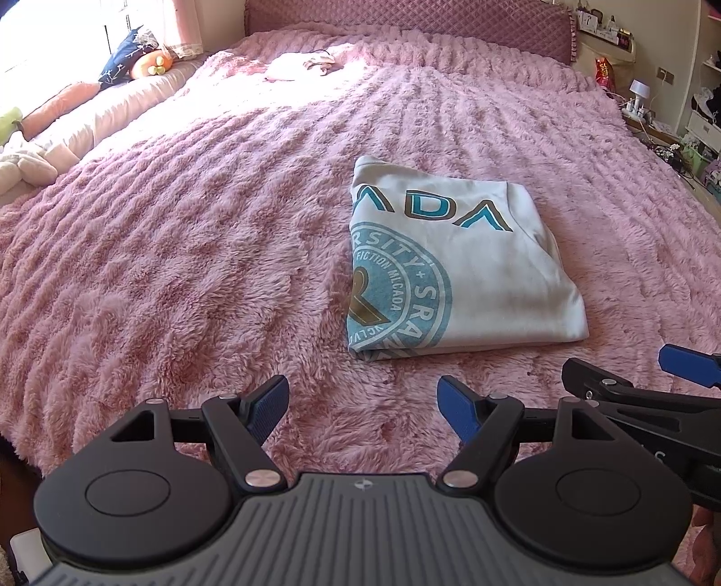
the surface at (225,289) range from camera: 348 millimetres
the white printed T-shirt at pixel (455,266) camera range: 333 millimetres
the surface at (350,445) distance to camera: 248 millimetres
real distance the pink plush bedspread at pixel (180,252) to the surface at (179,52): 1426 millimetres
